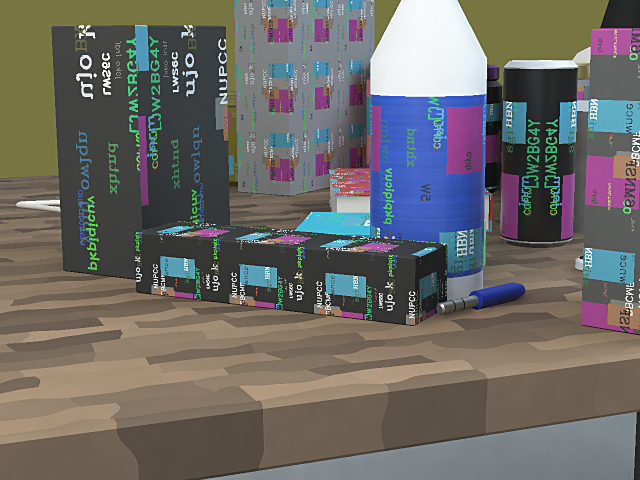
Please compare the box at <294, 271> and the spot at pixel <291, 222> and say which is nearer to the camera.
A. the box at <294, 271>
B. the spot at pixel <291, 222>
A
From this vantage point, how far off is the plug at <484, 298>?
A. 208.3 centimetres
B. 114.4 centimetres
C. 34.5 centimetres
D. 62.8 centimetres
D
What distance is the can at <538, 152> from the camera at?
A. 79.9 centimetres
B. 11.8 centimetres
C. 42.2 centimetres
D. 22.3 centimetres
A
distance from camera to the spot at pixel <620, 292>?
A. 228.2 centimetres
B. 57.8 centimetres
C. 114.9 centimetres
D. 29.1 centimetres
B
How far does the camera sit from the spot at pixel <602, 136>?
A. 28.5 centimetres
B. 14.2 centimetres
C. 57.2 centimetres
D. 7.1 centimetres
C
